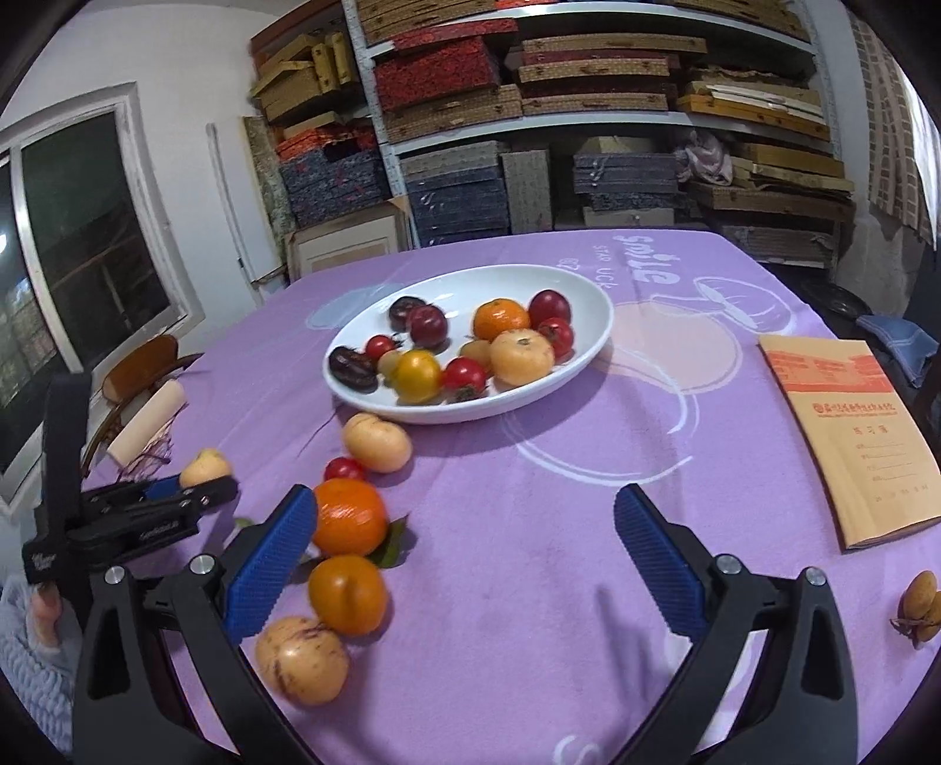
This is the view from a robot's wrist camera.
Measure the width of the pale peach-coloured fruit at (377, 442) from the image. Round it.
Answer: Around 0.03 meters.
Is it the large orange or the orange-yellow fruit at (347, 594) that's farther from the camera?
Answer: The large orange.
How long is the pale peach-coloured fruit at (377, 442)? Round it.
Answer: Around 0.05 meters.
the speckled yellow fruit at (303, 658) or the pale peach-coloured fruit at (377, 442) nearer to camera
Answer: The speckled yellow fruit.
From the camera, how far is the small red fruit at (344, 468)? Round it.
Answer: Around 0.21 meters.
